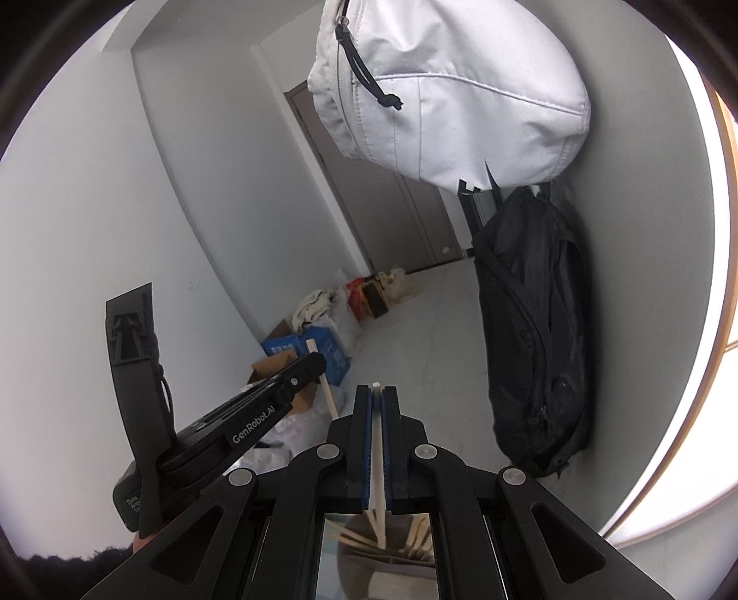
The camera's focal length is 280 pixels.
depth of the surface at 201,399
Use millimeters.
1000 mm
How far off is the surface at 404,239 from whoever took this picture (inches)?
94.1 in
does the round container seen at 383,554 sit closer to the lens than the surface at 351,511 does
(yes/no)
No
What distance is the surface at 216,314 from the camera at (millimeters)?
1166 mm
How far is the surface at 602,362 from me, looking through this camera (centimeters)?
26.2 cm
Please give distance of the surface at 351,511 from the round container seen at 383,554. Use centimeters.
20.5 cm
